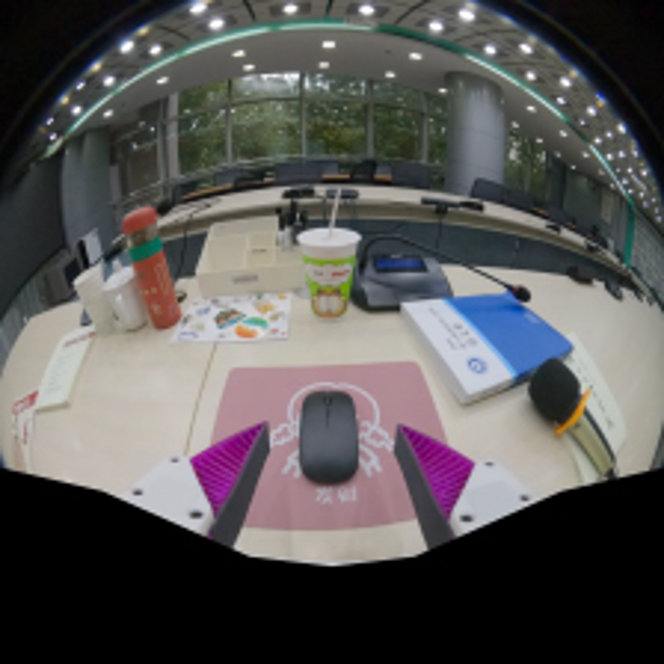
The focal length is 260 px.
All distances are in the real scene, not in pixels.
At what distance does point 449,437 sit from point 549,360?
17.3cm

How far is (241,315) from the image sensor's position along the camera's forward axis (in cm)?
44.0

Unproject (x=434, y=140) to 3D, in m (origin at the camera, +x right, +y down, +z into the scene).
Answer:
(2.136, -3.999, 4.004)

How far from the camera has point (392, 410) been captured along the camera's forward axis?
28.6cm

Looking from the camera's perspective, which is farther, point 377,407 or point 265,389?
point 265,389

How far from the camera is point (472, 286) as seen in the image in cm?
54.5

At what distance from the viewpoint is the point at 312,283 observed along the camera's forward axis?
0.381 meters

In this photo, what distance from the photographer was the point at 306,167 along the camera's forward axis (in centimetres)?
212.2

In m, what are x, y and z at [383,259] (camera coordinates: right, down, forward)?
(0.100, -0.140, 0.486)

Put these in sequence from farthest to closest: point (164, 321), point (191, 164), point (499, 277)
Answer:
point (191, 164)
point (499, 277)
point (164, 321)

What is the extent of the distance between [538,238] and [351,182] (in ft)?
6.647

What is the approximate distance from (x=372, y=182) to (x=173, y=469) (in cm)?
308.9

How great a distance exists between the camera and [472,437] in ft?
0.814

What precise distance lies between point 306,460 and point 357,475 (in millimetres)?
53

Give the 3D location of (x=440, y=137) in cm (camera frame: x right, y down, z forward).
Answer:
(227.6, -408.8, 394.3)

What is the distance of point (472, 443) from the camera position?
24.3 centimetres

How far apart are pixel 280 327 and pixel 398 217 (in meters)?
1.379

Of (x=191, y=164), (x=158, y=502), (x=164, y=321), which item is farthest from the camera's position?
(x=191, y=164)

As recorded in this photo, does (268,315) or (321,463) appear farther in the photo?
(268,315)

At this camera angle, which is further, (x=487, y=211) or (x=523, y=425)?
(x=487, y=211)

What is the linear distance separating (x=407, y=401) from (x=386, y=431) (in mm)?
50

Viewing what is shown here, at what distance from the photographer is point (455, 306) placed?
424mm

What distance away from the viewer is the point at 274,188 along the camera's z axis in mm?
2030
